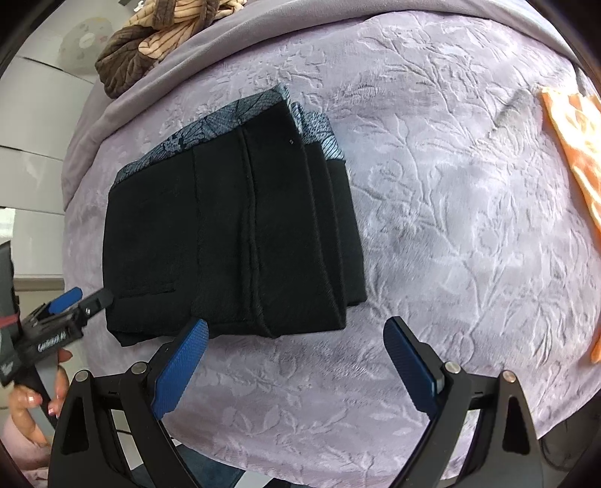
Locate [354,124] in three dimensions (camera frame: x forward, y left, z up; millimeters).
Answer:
(188, -54, 124)

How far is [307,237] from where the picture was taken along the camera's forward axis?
141 millimetres

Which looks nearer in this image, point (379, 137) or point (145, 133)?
point (379, 137)

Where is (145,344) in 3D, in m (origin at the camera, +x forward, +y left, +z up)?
(0.256, 0.213, -0.123)

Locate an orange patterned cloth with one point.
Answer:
(579, 150)

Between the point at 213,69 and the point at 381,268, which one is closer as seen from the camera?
the point at 381,268

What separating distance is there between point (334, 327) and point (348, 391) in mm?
89

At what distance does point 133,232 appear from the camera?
206mm

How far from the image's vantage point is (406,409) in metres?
0.155

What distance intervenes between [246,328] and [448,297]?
0.497ft

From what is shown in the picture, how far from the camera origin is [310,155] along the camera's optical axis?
0.163 m

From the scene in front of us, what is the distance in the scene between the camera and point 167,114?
27.8 cm

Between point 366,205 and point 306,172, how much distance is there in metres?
0.064

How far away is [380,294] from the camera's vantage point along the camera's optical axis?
6.75 inches

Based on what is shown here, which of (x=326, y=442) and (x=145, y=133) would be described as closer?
(x=326, y=442)

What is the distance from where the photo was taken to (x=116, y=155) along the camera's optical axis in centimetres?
32.7

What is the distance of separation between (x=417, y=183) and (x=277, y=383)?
216 mm

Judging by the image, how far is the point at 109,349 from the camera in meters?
0.295
